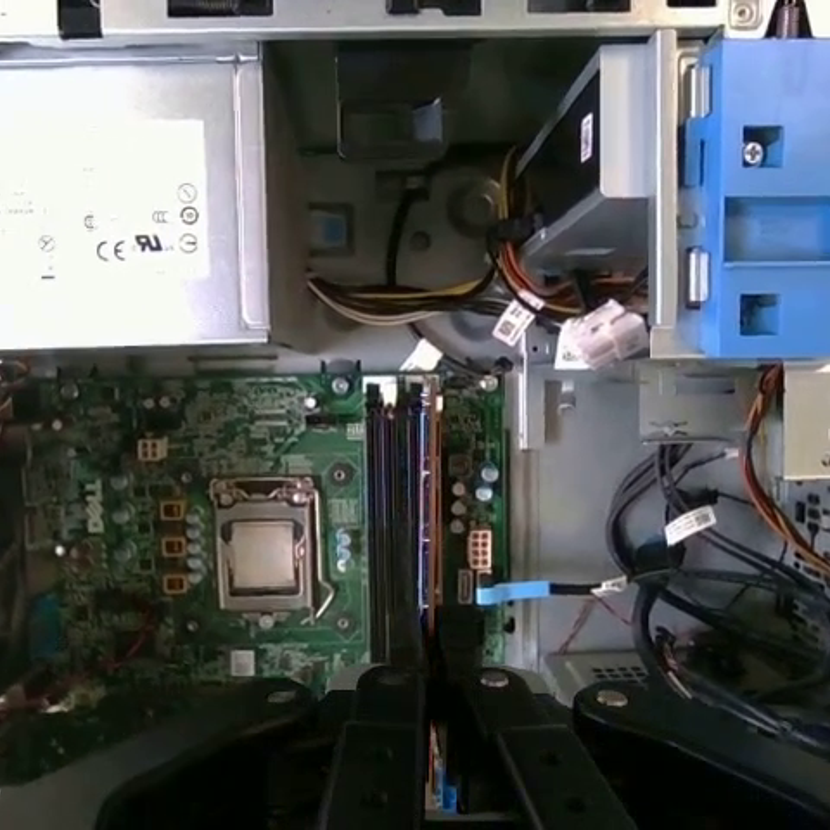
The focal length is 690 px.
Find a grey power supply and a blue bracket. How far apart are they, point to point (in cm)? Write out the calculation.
Grey power supply: pixel (30, 208), depth ≈ 18.6 cm
Blue bracket: pixel (780, 192), depth ≈ 17.6 cm
Offset in the image plane ≈ 20.1 cm
Depth offset = 18.6 − 17.6 = 1.0 cm
Total distance = √(offset in the image plane² + depth offset²) = √(20.1² + 1.0²) = 20.1 cm
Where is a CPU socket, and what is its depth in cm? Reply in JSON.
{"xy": [265, 554], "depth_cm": 33.4}
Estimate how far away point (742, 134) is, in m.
0.18
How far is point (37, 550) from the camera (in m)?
0.34
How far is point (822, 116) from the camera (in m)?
0.18
